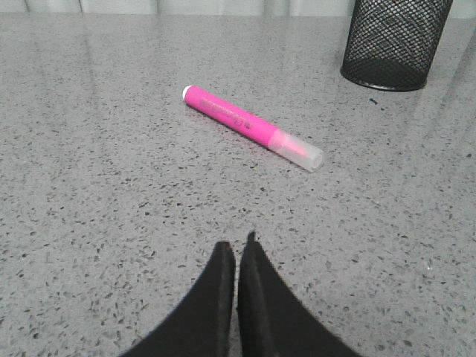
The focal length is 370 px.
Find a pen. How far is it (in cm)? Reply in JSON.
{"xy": [252, 128], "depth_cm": 25.3}
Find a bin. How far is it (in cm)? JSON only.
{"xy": [393, 40], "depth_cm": 32.9}
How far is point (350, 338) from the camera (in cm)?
14.3
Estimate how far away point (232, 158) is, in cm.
24.0
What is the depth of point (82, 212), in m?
0.19
